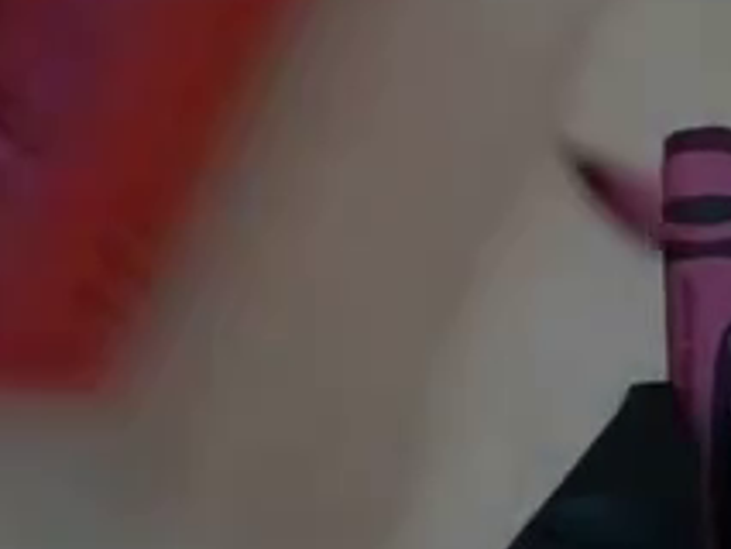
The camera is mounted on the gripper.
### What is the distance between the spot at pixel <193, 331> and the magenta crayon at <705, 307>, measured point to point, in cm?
About 11.2 cm apart.

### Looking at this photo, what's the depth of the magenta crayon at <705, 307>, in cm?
Maybe 9.6 cm.

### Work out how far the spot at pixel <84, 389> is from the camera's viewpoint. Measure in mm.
191 mm.

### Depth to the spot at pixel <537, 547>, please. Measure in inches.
I'd say 2.8 in.

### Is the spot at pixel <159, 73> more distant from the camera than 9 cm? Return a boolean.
True

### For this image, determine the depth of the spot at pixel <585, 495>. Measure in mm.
Its depth is about 79 mm.

